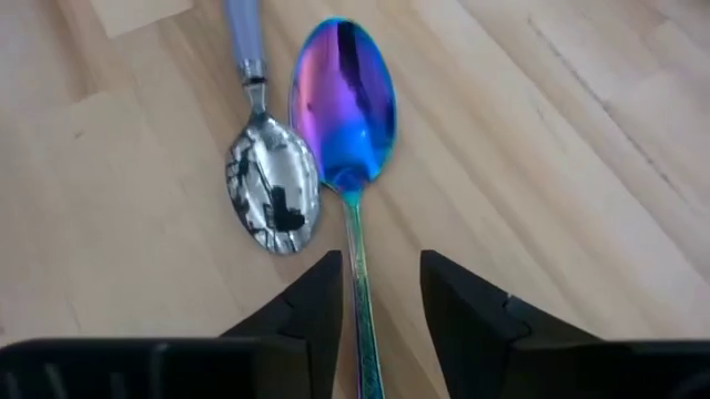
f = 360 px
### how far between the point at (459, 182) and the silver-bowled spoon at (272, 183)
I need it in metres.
0.08

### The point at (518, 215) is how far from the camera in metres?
0.15

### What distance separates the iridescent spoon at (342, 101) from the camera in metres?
0.14

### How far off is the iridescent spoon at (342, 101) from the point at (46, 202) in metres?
0.12

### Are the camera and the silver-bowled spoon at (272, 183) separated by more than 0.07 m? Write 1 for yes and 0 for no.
1

